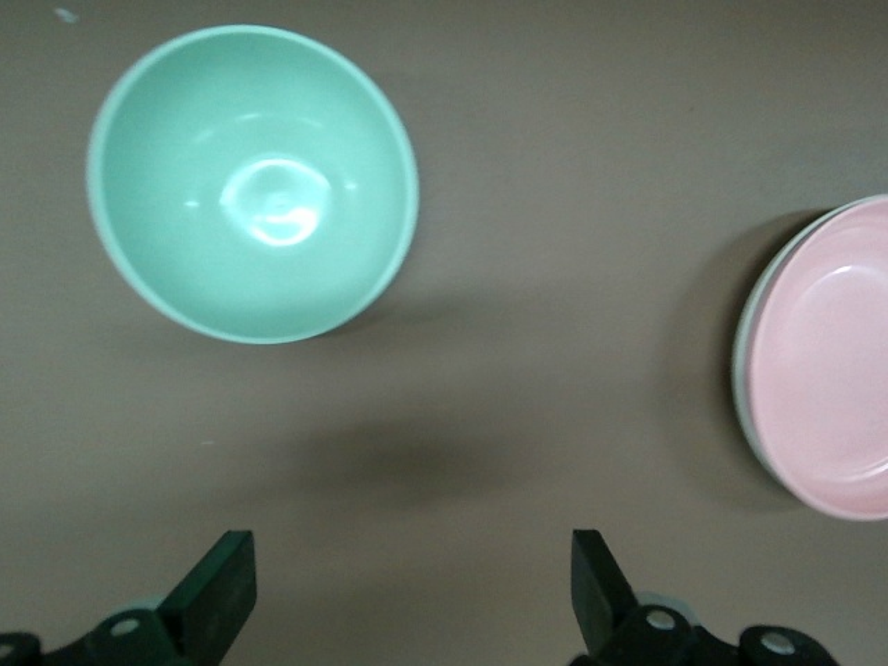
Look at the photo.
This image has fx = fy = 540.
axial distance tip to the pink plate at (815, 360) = 17.6 cm.
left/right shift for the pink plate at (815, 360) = Right by 24.2 cm.
